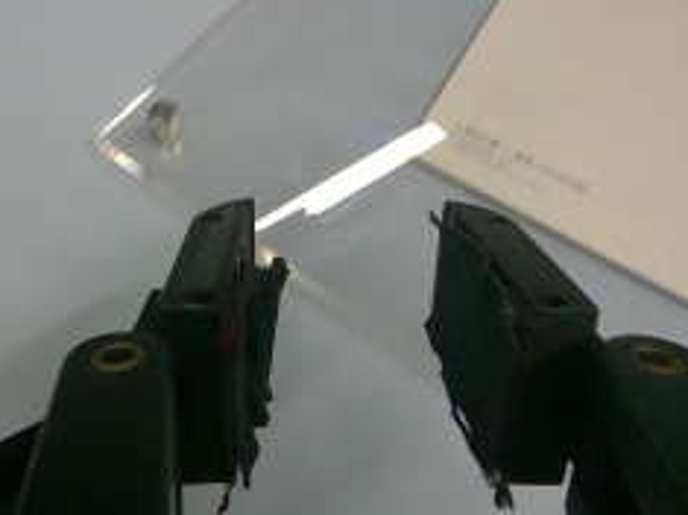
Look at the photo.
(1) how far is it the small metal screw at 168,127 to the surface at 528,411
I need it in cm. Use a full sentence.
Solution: The estimated distance from the surface at 528,411 to the small metal screw at 168,127 is 14.4 cm.
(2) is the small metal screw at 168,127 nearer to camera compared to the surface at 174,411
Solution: No.
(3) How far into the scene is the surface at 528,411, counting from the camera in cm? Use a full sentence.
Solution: The distance between the lens and the surface at 528,411 is 8.0 cm.
